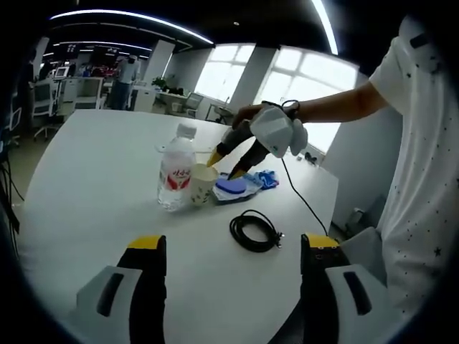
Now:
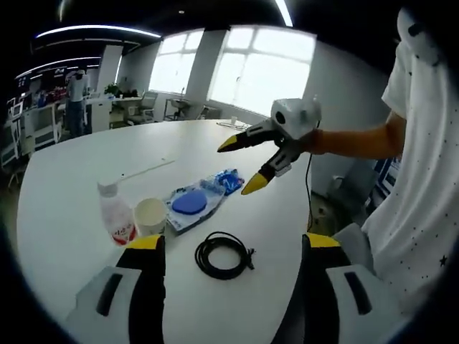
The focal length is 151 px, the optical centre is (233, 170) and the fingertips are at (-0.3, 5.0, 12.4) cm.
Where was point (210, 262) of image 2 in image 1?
[243, 232]
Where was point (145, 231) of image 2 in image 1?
[194, 185]
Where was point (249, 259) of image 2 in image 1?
[278, 239]
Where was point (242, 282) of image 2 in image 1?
[269, 257]
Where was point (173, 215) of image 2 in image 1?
[215, 189]
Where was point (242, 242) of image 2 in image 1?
[272, 225]
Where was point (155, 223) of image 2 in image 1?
[207, 180]
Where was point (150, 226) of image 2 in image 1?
[202, 181]
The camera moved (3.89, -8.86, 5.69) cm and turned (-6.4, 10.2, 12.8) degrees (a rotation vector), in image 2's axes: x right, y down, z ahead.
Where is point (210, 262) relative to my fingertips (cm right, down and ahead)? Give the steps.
Match in image 1: (243, 232)
Lens distortion: too large to triangulate
Estimated depth ≈ 26.4 cm
Right of the camera ≈ -4.7 cm
Down from the camera ≈ 18.9 cm
From the fingertips = (right, down, depth) - fingertips = (-4.7, 18.9, 26.4) - (-0.3, 5.0, 12.4) = (-4.4, 13.9, 14.0) cm
Between the fingers? no
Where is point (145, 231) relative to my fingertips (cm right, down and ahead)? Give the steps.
Match in image 1: (194, 185)
Lens distortion: too large to triangulate
Estimated depth ≈ 22.3 cm
Right of the camera ≈ -16.0 cm
Down from the camera ≈ 11.0 cm
From the fingertips = (right, down, depth) - fingertips = (-16.0, 11.0, 22.3) - (-0.3, 5.0, 12.4) = (-15.7, 6.0, 9.9) cm
Between the fingers? no
